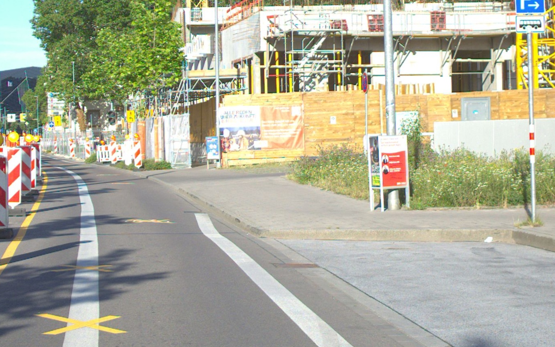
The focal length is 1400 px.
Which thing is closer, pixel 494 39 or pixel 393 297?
pixel 393 297

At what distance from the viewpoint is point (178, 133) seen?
198 feet

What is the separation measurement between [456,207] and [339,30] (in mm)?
46948

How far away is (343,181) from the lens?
3109 centimetres

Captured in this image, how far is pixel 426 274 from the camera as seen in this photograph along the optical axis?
48.2 ft

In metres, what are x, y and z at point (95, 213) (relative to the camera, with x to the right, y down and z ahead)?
(-3.43, 0.76, 26.27)

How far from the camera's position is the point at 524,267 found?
1499cm

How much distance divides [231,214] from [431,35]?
162 ft

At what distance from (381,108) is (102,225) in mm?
33061

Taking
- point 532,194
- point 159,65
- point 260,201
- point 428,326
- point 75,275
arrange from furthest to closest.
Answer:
point 159,65
point 260,201
point 532,194
point 75,275
point 428,326

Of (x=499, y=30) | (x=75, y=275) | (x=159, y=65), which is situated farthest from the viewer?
(x=499, y=30)

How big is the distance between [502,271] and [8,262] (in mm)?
5563

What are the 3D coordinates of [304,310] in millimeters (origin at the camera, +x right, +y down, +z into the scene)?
(231, 1173, 12061)

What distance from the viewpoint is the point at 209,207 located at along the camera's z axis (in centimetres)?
2826

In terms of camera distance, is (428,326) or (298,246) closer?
(428,326)

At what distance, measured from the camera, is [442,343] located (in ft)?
33.5

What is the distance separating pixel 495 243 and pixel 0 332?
8.85 metres

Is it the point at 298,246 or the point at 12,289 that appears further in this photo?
the point at 298,246

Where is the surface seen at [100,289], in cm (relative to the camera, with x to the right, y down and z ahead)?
(-172, 112, 1352)

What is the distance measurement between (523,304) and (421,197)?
11.6m

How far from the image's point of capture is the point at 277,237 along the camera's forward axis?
65.6 ft

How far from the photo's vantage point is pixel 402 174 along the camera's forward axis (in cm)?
2342

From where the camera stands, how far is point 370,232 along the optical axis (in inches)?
763
